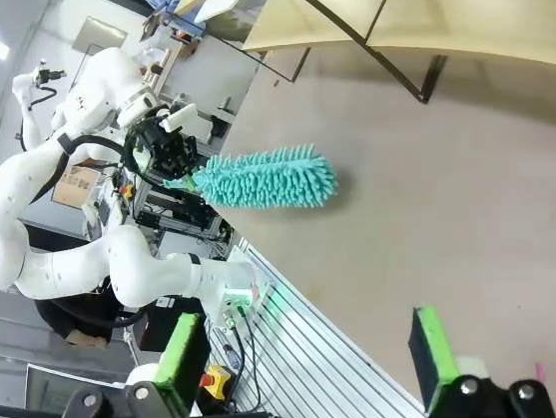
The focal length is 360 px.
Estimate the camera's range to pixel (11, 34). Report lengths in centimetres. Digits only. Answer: 324.7
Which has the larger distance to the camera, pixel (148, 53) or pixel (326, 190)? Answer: pixel (148, 53)
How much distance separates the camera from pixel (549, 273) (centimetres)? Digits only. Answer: 32.8
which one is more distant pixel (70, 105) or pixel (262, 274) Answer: pixel (262, 274)
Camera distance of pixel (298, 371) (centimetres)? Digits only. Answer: 77.2
